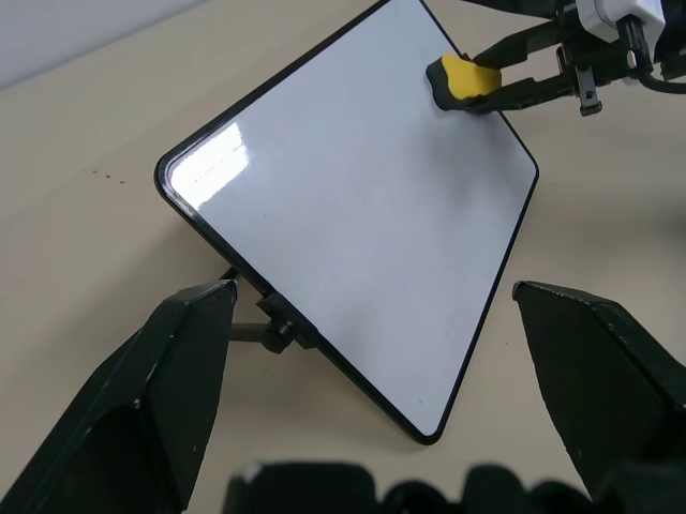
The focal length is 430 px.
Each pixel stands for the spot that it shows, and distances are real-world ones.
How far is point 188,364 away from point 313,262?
127mm

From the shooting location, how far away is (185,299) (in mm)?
78

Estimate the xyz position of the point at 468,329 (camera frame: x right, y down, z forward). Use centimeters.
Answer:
(7.5, 4.2, 25.2)

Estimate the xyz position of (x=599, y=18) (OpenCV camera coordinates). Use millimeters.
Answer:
(142, -133, 231)

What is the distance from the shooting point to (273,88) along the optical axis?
0.657 feet

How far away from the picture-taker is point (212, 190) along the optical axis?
0.566 ft

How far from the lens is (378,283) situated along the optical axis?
8.59 inches

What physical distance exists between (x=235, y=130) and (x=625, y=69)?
0.781ft

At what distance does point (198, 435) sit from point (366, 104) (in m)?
0.205

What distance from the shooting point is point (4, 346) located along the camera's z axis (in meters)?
0.264

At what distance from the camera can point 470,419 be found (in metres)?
0.226

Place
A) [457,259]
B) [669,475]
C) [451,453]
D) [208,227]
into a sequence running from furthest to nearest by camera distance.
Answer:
[457,259]
[451,453]
[208,227]
[669,475]

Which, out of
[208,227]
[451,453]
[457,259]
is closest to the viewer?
[208,227]

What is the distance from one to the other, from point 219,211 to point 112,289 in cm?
16.4

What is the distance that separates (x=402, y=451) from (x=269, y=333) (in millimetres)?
101

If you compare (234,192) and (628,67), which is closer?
(234,192)

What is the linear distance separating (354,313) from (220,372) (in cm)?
11.9

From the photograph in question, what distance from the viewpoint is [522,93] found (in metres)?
0.293

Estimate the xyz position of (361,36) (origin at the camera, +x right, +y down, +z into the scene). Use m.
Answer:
(0.011, -0.131, 0.248)

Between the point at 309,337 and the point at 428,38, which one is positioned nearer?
the point at 309,337

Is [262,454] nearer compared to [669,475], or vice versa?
[669,475]

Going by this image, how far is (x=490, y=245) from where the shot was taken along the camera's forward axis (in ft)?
0.929

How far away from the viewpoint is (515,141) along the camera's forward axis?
1.088 ft
